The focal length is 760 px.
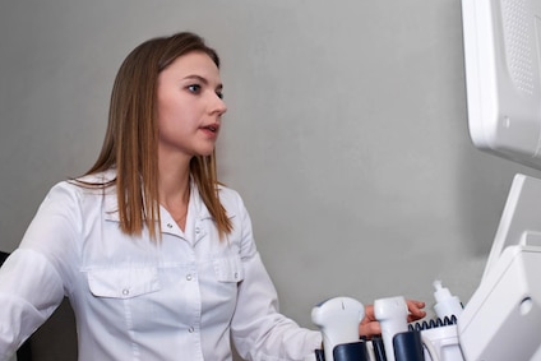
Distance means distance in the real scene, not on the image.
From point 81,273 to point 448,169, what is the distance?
84 cm

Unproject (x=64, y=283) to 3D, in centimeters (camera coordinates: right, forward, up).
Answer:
(-35, 129, -18)

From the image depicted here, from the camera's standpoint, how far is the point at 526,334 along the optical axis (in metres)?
0.81

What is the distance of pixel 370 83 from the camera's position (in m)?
1.83

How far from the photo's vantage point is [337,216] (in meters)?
1.84

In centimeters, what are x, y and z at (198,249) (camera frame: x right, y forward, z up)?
(-14, 142, -13)

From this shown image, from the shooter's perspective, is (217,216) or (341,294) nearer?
(217,216)

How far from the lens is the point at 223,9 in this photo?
216 cm

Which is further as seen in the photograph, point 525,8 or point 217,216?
point 217,216

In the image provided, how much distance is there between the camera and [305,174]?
1.92 metres

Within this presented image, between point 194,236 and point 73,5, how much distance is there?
1.54m

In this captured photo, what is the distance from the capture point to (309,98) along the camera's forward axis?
76.3 inches

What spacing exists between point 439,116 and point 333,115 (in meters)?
0.28

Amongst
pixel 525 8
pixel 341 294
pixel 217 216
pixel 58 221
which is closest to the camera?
pixel 525 8

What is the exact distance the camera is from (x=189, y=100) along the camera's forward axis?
147 cm

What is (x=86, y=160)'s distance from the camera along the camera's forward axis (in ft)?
8.10

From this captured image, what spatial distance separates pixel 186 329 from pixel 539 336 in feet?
2.27

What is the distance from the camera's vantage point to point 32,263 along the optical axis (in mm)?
1155

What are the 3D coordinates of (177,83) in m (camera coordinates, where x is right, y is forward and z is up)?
(-0.18, 1.48, 0.19)

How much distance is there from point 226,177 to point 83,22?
2.99 feet

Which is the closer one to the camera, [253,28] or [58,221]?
[58,221]

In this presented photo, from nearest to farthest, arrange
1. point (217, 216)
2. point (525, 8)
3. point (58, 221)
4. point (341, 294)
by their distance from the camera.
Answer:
point (525, 8), point (58, 221), point (217, 216), point (341, 294)

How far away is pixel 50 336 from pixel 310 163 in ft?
2.44
